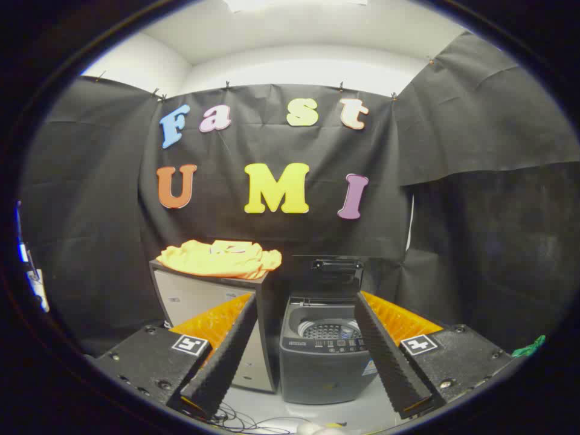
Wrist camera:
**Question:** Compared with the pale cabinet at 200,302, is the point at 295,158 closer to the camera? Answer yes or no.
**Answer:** no

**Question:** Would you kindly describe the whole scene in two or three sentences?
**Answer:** A gripper with dark jaws and orange parts faces a small dark washing machine with its lid up, next to a pale cabinet with yellow-orange fabric on top. Black cloth covers the walls behind, and colourful letters on it spell "Fast UMI". Some cables lie on the light floor.

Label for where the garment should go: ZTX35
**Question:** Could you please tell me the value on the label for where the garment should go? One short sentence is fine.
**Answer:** The label value is ZTX35.

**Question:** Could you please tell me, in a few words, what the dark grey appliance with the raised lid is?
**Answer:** A top-loading washing machine

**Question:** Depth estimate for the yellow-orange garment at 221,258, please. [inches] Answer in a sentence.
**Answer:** I'd say 22.6 inches.

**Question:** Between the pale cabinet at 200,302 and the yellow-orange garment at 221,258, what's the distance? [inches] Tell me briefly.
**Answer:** 7.1 inches or so.

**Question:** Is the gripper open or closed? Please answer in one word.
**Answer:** Open

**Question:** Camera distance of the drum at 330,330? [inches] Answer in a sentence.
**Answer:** I'd say 27.8 inches.

